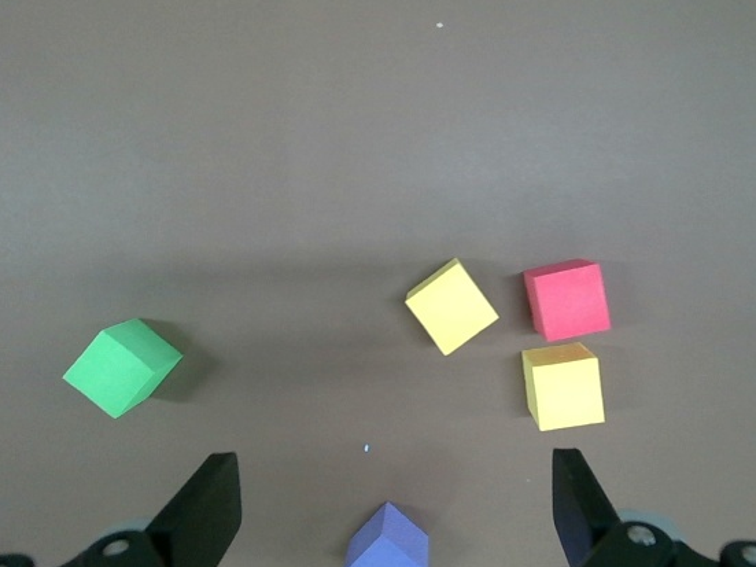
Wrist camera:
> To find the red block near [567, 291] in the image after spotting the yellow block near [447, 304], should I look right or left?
right
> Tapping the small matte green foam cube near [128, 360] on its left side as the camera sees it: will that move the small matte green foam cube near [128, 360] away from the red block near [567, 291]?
no
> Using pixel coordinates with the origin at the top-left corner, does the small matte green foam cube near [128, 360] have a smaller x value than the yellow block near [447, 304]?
yes
